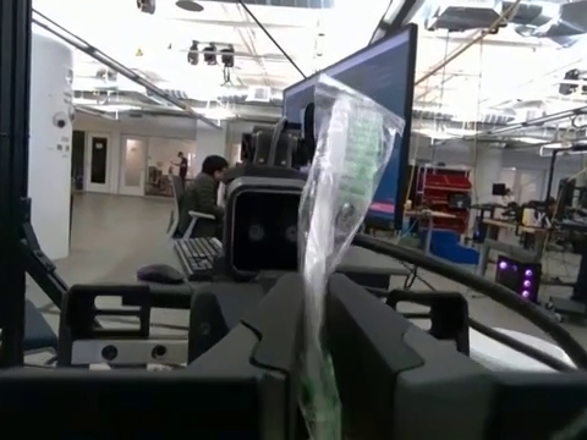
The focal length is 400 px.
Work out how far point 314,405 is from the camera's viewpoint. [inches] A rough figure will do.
3 inches
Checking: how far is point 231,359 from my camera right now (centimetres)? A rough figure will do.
6 centimetres
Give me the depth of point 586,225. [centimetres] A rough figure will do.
360 centimetres
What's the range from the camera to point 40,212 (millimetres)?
3714 millimetres
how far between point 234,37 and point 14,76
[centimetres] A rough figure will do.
465 centimetres
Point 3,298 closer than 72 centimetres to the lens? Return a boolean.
True
